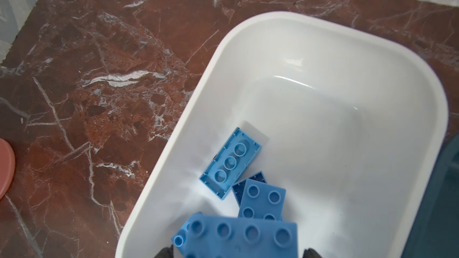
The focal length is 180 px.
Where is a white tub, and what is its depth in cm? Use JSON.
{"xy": [291, 21], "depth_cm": 14.2}
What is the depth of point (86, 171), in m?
0.226
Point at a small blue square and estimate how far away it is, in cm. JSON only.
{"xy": [263, 202], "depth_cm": 13.9}
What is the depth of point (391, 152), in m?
0.134
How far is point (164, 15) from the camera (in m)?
0.248
